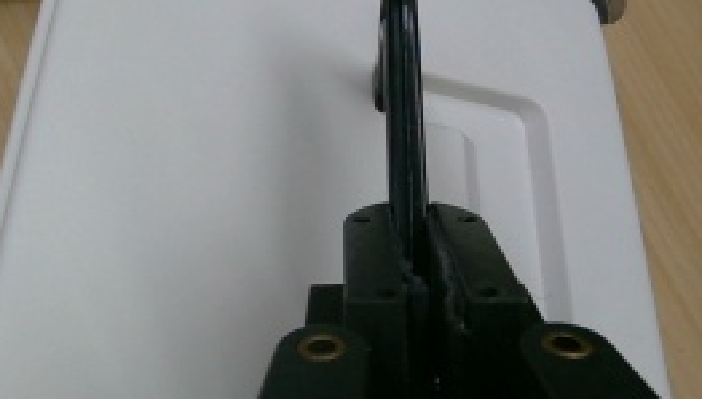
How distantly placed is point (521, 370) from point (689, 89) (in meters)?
0.36

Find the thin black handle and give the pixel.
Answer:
(403, 119)

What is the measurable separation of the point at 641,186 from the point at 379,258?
0.29 meters

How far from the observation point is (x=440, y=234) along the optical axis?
99 mm

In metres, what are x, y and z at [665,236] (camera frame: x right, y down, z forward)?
(0.177, 0.021, 0.323)

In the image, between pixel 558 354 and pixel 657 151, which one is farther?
pixel 657 151

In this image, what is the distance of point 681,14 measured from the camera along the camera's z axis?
1.240ft

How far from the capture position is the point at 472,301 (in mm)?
75

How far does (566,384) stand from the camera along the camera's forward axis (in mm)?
62

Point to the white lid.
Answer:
(196, 199)

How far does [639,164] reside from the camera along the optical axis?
1.087 feet

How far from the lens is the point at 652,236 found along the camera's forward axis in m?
0.32

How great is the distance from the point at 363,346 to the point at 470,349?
0.051 feet

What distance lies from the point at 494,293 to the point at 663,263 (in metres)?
0.28

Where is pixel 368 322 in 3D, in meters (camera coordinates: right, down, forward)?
(0.002, 0.016, 0.077)

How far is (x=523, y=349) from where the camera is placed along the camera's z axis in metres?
0.07

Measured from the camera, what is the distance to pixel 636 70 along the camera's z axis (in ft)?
1.16
